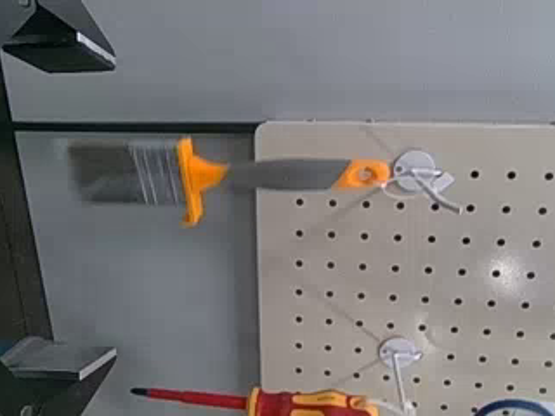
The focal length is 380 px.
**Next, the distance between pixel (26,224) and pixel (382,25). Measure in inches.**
~16.0 in.

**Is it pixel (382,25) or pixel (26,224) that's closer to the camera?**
Pixel (382,25).

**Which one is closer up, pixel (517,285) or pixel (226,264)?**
Pixel (517,285).

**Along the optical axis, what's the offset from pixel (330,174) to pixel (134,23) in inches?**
~3.4 in.

